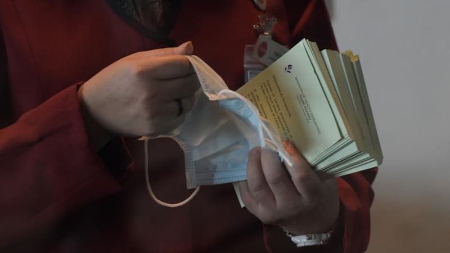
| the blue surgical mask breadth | 140 millimeters. |
